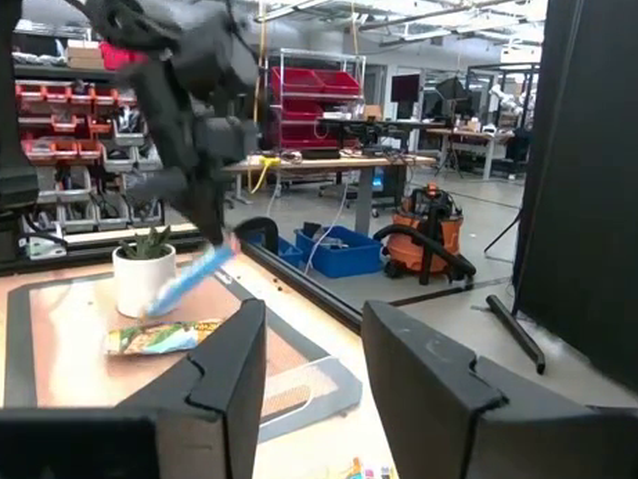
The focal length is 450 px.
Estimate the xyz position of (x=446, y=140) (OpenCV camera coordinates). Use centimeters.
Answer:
(168.9, -133.2, 626.1)

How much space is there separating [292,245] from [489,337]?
136.9cm

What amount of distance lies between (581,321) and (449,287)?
2.737 feet

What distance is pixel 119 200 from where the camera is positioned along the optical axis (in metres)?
2.19

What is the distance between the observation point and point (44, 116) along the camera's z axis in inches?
76.16

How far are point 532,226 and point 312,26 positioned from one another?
12.837ft

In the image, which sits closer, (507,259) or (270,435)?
(270,435)

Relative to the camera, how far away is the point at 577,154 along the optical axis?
7.222ft

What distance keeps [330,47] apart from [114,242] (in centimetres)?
528.0

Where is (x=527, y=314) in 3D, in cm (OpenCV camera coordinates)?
(113.3, 41.4, 258.1)

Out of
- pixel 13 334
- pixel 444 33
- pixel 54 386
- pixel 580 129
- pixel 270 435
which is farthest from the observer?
pixel 444 33

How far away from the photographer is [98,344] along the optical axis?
456mm

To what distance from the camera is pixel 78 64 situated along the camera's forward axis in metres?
1.96

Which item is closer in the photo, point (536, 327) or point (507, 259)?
point (536, 327)

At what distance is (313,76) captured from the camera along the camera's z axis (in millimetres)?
4880

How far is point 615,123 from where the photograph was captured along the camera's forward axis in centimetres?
199.6

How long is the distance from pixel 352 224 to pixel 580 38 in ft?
6.38

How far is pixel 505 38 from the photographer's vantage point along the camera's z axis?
6075 mm

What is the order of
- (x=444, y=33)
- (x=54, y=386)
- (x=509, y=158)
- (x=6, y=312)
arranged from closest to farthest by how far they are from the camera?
(x=54, y=386) → (x=6, y=312) → (x=444, y=33) → (x=509, y=158)

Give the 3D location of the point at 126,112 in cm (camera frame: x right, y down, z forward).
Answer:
(-92.9, -61.1, 208.0)

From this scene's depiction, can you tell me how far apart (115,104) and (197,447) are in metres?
2.33

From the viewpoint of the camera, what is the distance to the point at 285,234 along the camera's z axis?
3.37 metres

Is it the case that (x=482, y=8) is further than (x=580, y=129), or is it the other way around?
(x=482, y=8)
